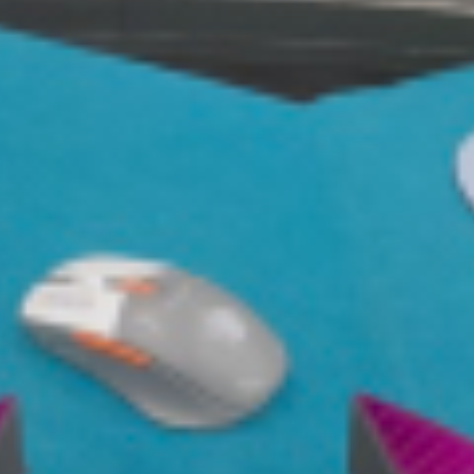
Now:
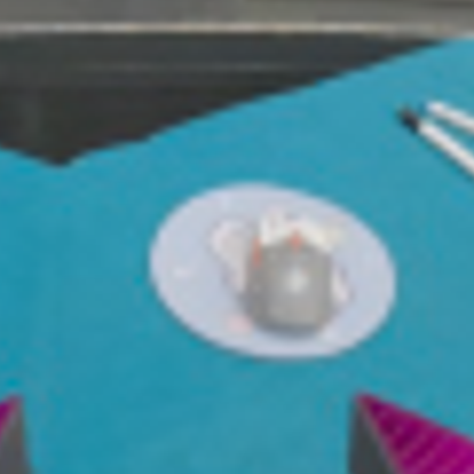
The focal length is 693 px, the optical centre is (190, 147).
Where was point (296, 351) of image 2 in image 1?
out of view
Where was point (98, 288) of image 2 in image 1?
[408, 211]
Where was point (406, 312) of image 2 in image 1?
out of view
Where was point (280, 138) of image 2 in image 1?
out of view
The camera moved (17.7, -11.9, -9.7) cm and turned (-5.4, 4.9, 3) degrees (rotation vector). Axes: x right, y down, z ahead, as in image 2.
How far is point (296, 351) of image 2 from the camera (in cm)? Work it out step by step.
Match in image 1: out of view, so can't triangulate
Depth: about 48.8 cm
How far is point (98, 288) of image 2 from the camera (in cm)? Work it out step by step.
Match in image 1: (408, 211)
Lens distortion: too large to triangulate
Depth: about 53.9 cm
